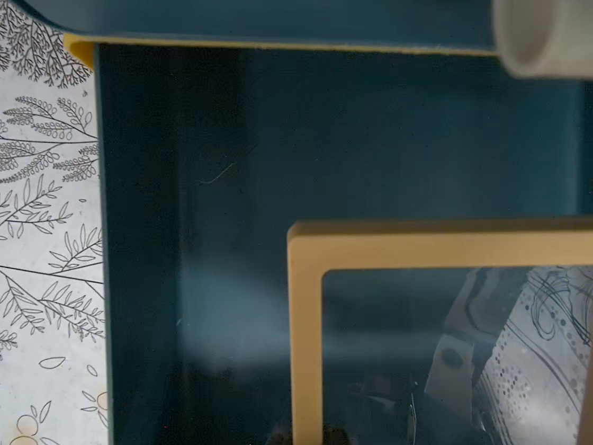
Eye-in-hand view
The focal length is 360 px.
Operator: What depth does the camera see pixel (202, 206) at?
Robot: The z-distance from the camera to pixel (202, 206) is 16.2cm.
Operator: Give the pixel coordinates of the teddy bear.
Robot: I can't answer that: there isn't a teddy bear in the photo.
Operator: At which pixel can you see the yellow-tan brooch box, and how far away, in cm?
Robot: (504, 243), 7.3cm
